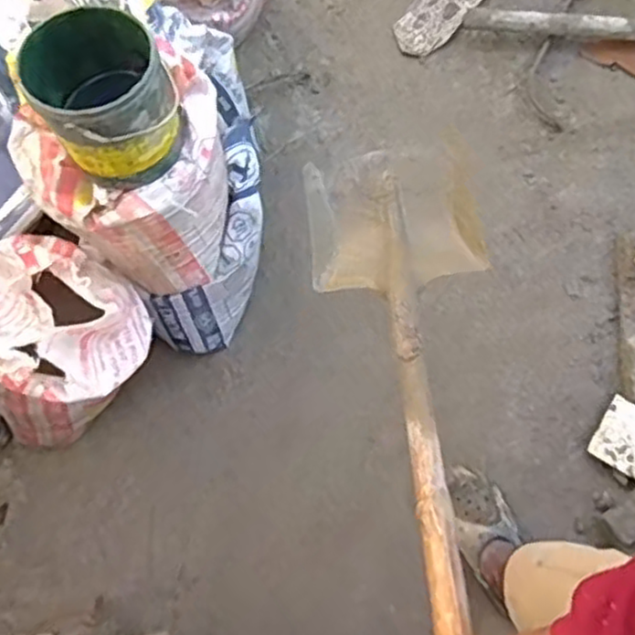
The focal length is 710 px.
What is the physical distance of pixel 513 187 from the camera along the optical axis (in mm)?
1492

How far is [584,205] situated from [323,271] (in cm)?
78.3

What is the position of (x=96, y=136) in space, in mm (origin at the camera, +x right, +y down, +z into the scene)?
(-275, -228, 882)

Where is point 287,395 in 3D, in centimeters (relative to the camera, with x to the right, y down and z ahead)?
(-5.7, 14.8, 146.1)

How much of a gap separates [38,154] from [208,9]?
1.656 feet

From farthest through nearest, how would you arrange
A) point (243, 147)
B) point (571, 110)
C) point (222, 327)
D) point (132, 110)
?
point (571, 110), point (222, 327), point (243, 147), point (132, 110)

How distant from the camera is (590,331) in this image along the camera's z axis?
4.684 feet

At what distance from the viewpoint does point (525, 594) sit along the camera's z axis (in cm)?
85.7

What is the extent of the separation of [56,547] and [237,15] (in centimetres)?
106.6

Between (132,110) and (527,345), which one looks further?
(527,345)

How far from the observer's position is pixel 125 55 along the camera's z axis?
992mm

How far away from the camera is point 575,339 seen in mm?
1431

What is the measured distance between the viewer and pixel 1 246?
113.6 centimetres

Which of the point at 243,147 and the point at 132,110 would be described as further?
the point at 243,147

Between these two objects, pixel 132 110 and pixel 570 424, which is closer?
pixel 132 110

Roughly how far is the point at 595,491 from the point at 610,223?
544 mm

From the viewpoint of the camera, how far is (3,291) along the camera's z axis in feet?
3.944

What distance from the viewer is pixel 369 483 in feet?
4.636

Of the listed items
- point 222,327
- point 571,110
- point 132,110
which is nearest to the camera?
point 132,110

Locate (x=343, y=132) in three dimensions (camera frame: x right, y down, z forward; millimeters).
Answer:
(57, -411, 1527)

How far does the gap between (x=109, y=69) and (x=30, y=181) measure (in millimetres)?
200

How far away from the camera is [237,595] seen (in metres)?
1.390

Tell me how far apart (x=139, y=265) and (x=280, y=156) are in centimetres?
49.2
